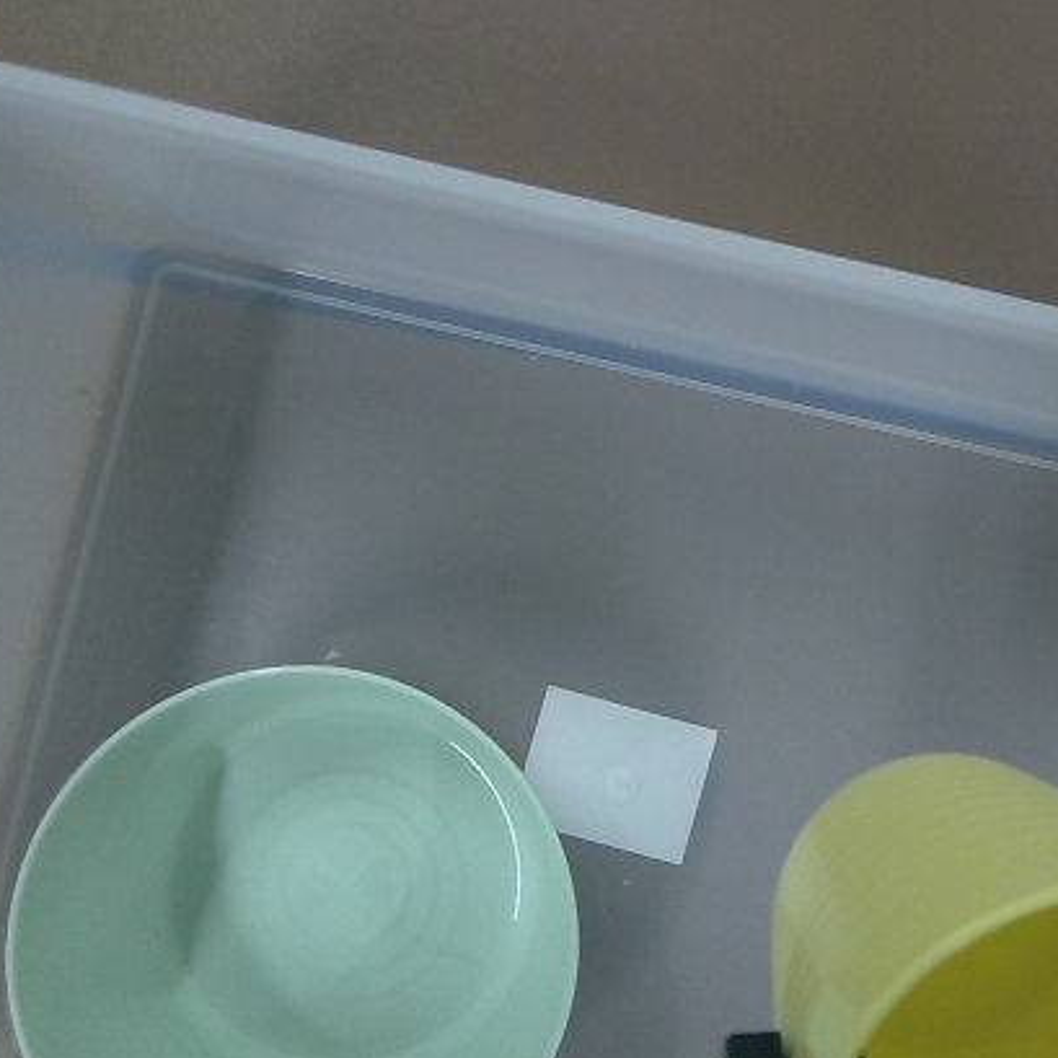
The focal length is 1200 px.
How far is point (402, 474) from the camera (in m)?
0.309
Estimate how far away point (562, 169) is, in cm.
31.6
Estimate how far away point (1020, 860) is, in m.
0.185
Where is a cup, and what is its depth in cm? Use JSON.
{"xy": [296, 873], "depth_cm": 30.2}
